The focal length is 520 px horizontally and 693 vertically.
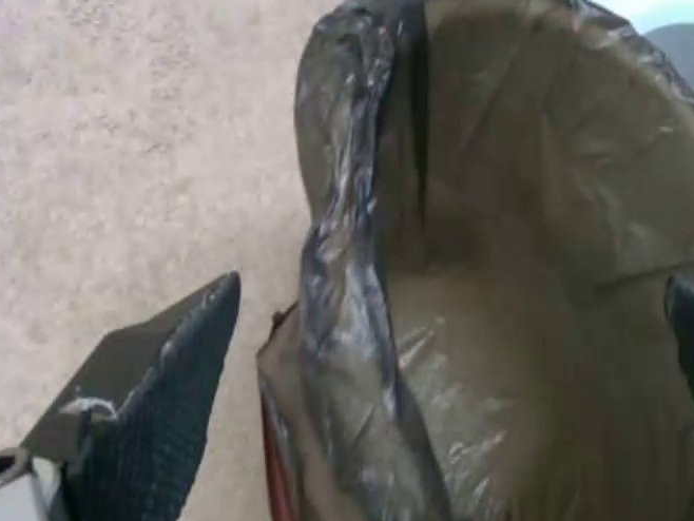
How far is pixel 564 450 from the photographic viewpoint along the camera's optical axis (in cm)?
32.1

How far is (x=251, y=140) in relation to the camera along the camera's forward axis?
47.2 centimetres

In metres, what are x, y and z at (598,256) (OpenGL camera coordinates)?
(0.147, 0.002, -0.288)

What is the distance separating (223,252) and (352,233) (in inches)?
11.26

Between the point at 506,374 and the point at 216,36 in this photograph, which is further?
the point at 216,36

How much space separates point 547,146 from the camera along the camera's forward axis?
0.890 feet

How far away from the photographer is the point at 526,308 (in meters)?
0.33

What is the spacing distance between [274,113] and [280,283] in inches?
5.30

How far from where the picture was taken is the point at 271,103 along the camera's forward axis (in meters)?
0.49

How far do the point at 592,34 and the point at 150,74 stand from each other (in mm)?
363

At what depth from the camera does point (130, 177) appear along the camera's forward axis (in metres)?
0.42

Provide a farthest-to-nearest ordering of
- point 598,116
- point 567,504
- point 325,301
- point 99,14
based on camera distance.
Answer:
point 99,14 > point 567,504 > point 598,116 > point 325,301

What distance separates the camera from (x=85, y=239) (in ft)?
1.26

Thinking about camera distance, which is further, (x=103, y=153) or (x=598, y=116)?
(x=103, y=153)

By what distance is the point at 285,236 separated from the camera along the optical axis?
0.45 metres

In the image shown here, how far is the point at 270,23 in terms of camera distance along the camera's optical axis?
533 millimetres

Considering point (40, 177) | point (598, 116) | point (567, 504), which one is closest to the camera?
point (598, 116)

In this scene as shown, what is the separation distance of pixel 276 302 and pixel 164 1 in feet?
0.80

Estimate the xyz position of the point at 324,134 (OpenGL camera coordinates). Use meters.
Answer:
(-0.007, 0.030, -0.168)

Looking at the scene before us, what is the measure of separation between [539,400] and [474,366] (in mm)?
46

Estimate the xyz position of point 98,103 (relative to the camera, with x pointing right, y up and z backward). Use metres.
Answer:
(-0.196, 0.093, -0.431)

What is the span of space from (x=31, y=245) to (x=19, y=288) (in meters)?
0.03

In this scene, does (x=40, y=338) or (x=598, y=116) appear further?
(x=40, y=338)
